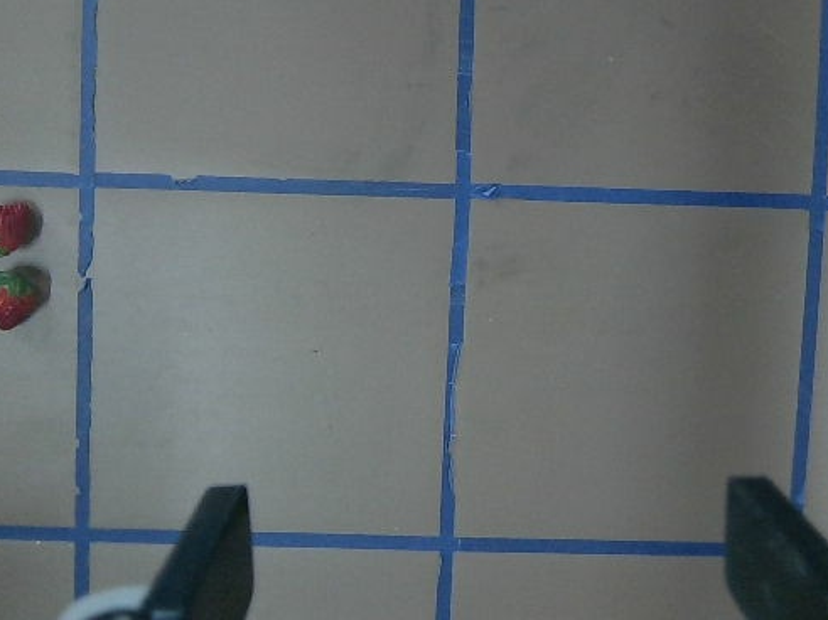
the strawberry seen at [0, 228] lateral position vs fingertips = 27 cm to the left.
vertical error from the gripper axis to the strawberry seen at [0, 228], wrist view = 2 cm up.
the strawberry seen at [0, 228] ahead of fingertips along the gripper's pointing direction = 32 cm.
